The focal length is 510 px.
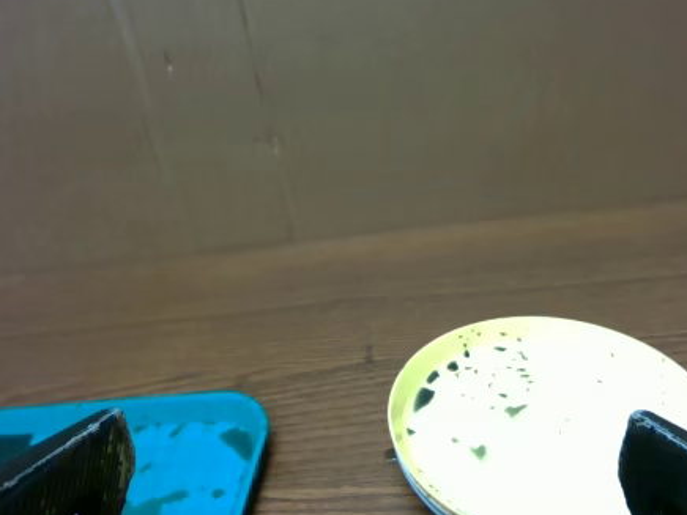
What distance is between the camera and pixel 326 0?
1.736ft

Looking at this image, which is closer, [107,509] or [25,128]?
[107,509]

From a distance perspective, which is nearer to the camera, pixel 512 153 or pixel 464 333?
pixel 464 333

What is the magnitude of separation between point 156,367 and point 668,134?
22.85 inches

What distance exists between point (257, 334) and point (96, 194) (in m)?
0.34

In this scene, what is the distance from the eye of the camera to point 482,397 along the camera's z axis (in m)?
0.33

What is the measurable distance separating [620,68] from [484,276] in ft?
0.88

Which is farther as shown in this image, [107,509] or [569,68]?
[569,68]

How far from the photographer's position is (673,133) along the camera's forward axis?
1.771 feet

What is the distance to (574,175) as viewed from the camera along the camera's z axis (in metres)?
0.58

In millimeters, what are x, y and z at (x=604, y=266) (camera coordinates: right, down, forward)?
(248, 9, 471)

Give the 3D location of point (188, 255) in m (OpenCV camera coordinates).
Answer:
(-0.201, -0.002, 0.682)

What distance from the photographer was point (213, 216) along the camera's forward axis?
2.173ft

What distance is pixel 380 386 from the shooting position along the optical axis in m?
0.38

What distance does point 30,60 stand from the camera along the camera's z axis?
603 millimetres

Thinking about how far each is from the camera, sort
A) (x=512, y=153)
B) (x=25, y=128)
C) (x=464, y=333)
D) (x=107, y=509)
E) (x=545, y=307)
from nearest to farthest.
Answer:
1. (x=107, y=509)
2. (x=464, y=333)
3. (x=545, y=307)
4. (x=512, y=153)
5. (x=25, y=128)

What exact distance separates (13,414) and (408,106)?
468mm

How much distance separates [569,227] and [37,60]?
0.64 m

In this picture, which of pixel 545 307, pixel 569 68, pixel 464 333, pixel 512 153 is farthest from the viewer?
pixel 512 153

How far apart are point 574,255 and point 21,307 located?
632 millimetres

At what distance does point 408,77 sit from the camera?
1.815 ft

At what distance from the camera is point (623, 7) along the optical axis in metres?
0.49

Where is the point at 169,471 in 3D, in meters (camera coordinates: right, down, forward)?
(-0.113, 0.140, 0.342)
